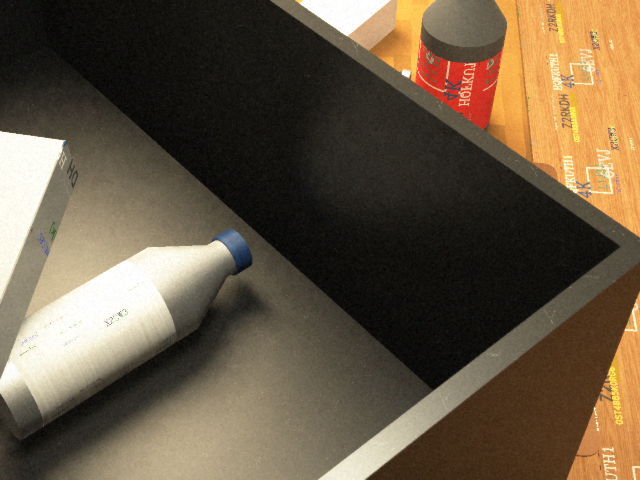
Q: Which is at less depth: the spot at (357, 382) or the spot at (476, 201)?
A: the spot at (476, 201)
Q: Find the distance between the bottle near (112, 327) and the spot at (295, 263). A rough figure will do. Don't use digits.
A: six inches
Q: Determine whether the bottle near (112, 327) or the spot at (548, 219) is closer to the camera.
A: the spot at (548, 219)
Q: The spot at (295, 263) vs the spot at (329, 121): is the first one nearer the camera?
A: no
